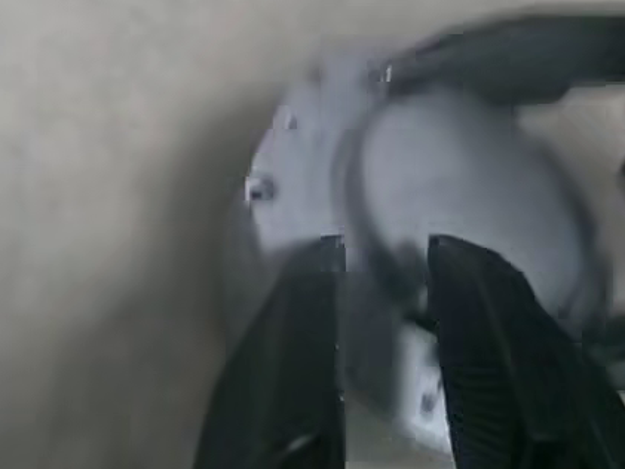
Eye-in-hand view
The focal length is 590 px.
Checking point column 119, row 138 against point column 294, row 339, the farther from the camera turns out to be point column 119, row 138.
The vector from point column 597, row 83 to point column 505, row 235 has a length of forty-eight millimetres.
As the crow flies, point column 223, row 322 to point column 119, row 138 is forty-one millimetres.
